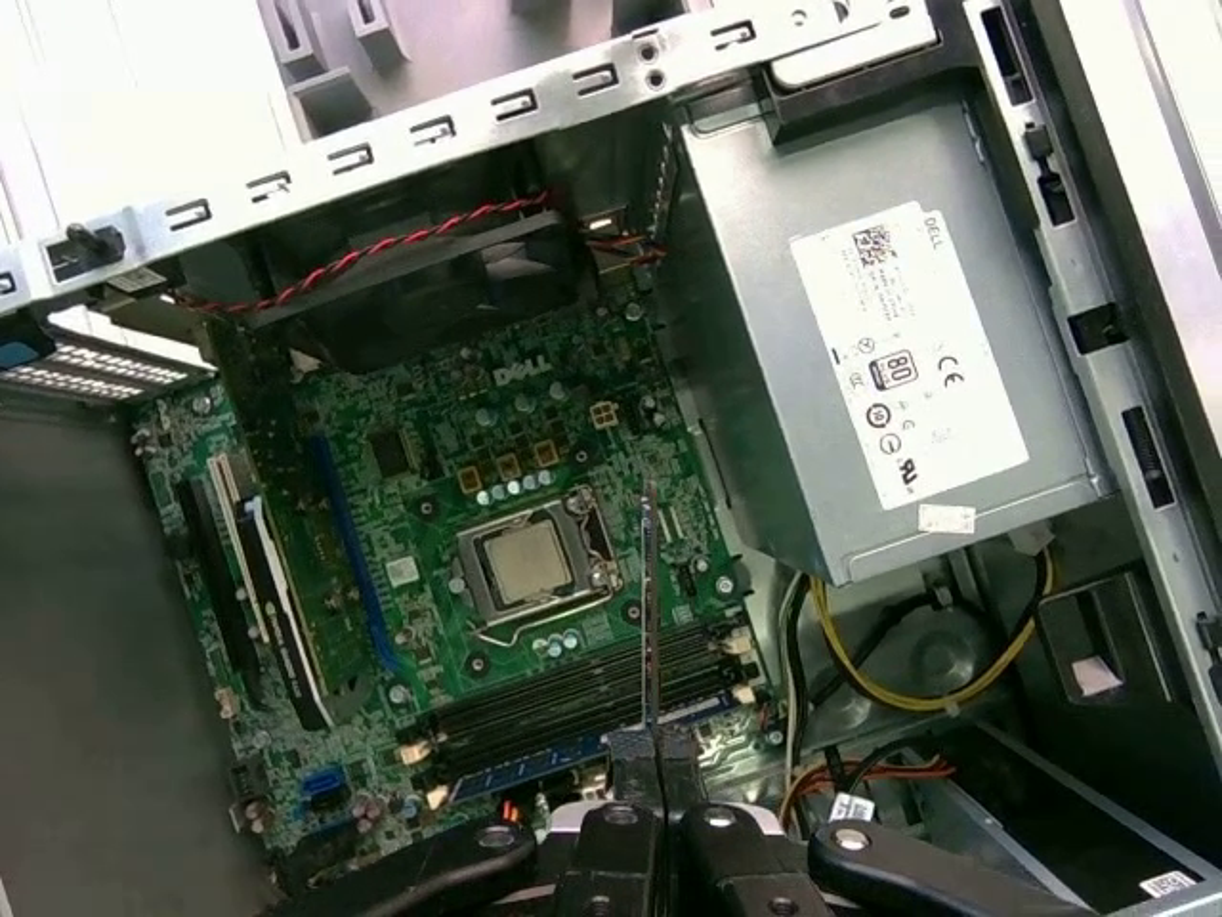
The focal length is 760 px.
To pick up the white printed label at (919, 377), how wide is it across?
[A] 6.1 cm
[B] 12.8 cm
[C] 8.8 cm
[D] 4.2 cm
[D]
